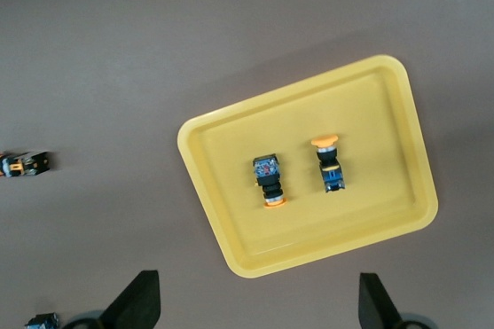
From where the picture was taken, the yellow tray is about 50cm away.
The true width of the yellow tray is 33cm.
